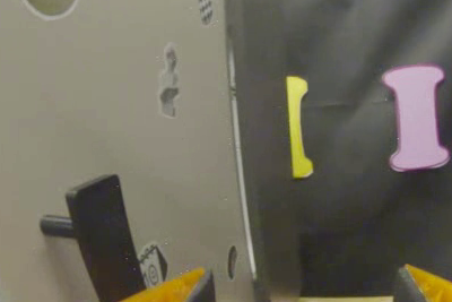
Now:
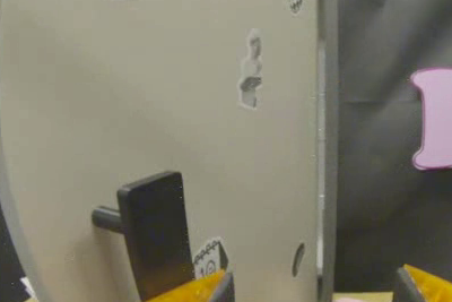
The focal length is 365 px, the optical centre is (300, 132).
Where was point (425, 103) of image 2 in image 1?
[399, 103]
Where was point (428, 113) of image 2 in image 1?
[403, 113]
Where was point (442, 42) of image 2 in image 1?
[415, 38]
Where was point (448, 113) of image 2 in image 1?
[424, 112]
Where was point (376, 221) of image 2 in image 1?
[359, 225]
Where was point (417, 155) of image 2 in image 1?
[394, 157]
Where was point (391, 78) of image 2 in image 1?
[363, 79]
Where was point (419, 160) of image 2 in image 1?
[397, 161]
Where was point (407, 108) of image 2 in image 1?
[381, 108]
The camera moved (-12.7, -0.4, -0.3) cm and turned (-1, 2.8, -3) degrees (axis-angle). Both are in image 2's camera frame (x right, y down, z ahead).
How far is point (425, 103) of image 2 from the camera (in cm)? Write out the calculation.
Same point in image 1: (399, 103)
Lens distortion: too large to triangulate
Depth by eye ≈ 103.2 cm
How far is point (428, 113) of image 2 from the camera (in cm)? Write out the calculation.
Same point in image 1: (403, 113)
Lens distortion: too large to triangulate
Depth by eye ≈ 103.3 cm
